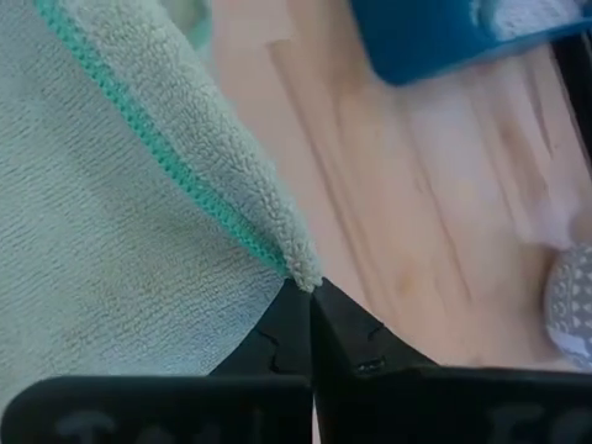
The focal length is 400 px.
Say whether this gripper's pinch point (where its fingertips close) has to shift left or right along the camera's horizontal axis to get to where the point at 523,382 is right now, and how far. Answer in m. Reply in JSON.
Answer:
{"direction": "right", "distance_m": 0.018}

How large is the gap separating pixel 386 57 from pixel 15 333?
225mm

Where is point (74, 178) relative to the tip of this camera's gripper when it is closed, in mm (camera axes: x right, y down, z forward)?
(-82, -35, 29)

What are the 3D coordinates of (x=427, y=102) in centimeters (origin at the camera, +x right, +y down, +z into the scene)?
(8.2, -7.4, 25.6)

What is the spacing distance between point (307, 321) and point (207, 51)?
6.11 inches

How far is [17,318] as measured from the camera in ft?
0.432

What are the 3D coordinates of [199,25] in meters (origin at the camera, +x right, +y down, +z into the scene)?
(-0.046, -0.094, 0.186)

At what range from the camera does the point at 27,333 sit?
132 millimetres

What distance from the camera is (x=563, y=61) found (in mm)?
330

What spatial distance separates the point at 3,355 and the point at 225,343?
0.078m

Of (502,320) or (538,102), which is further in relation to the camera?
(538,102)

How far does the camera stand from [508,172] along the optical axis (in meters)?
0.286

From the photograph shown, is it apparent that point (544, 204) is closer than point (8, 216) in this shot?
No

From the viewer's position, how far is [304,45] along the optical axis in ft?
0.709

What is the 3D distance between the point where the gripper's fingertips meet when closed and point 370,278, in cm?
11.7

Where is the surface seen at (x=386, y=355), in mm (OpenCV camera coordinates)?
(14, 21, 65)

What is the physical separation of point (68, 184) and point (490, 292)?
0.248 meters

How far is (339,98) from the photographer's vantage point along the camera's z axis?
0.224 m

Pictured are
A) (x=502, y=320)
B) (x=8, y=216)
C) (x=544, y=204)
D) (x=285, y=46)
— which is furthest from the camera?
(x=544, y=204)

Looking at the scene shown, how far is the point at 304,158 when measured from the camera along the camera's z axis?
208 mm

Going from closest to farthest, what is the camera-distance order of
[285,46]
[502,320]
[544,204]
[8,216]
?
[8,216] < [285,46] < [502,320] < [544,204]

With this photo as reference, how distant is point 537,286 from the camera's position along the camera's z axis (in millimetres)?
286

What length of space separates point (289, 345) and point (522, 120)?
0.984 feet

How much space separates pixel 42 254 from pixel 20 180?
0.091ft

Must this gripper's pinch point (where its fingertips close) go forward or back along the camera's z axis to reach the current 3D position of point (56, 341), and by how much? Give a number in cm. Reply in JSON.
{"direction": "forward", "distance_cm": 2.5}

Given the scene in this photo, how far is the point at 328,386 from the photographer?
7.5 cm
